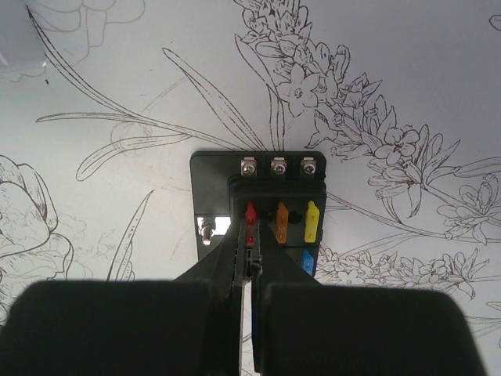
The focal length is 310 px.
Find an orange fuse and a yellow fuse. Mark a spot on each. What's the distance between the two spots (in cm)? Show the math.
Orange fuse: at (282, 221), depth ≈ 15.4 cm
Yellow fuse: at (311, 221), depth ≈ 15.7 cm
Gap in the image plane ≈ 1.5 cm
Depth gap = 15.7 − 15.4 = 0.3 cm
Straight-line distance = √(gap in the image plane² + depth gap²) = √(1.5² + 0.3²) = 1.5 cm
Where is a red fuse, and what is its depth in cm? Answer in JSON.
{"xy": [250, 213], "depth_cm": 15.3}
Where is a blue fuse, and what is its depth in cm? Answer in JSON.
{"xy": [308, 259], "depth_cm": 16.4}
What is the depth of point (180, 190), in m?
0.170
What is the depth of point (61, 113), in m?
0.147
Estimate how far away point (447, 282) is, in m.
0.213
